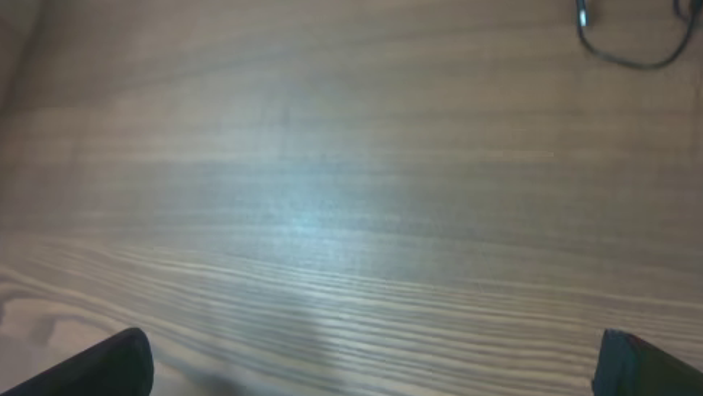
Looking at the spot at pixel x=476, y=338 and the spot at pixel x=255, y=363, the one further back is the spot at pixel x=255, y=363.
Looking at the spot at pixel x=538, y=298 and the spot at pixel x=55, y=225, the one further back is the spot at pixel x=55, y=225.
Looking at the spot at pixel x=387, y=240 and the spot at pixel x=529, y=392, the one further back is the spot at pixel x=387, y=240.
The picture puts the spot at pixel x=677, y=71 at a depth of 0.409 meters.
